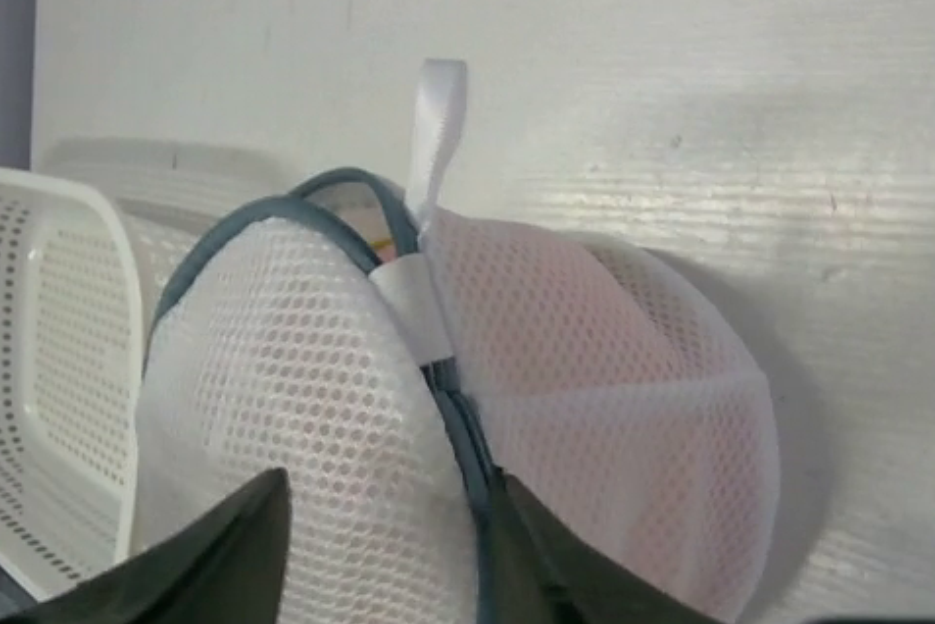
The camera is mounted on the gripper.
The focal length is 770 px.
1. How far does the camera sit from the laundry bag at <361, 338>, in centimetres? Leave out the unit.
16
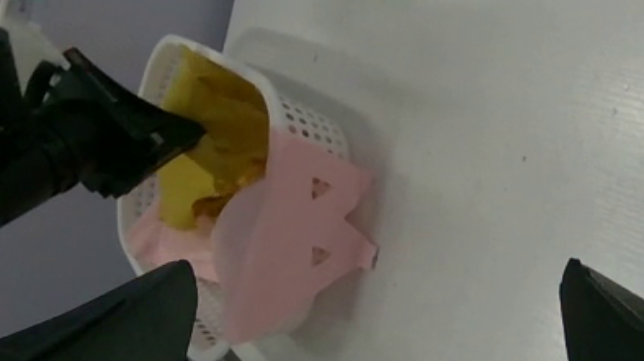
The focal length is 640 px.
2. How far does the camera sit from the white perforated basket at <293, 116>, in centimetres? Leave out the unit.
48
